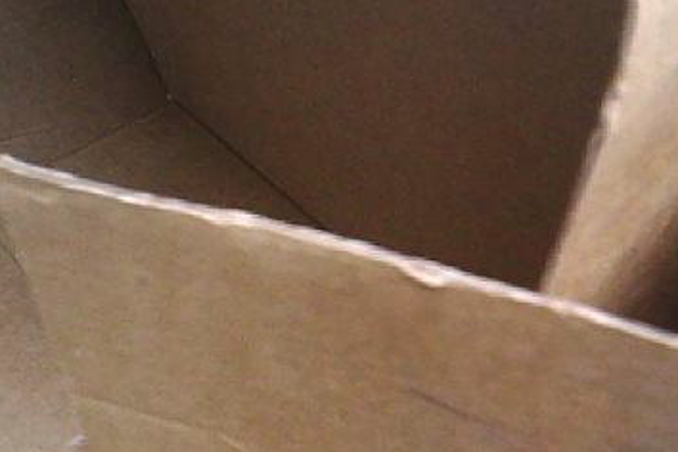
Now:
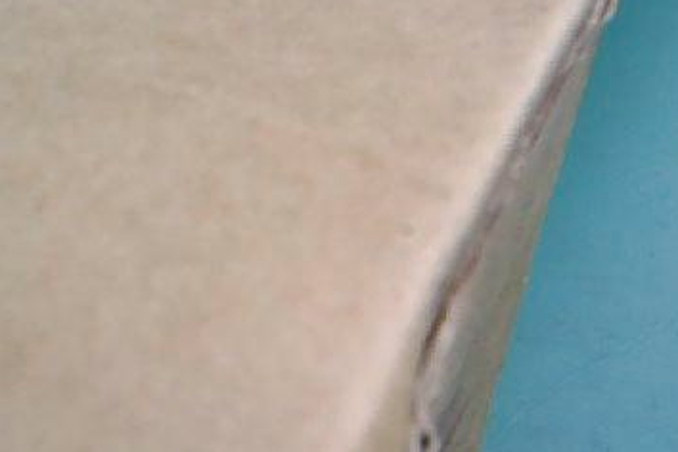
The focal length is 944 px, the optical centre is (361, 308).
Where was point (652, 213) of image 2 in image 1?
out of view
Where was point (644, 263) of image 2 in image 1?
out of view
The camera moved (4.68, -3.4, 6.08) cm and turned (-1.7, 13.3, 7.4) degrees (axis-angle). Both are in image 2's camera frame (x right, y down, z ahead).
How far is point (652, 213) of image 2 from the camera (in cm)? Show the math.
In image 1: out of view, so can't triangulate
Depth by eye: about 33.2 cm
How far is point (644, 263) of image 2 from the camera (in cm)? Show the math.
In image 1: out of view, so can't triangulate
Depth by eye: about 31.8 cm
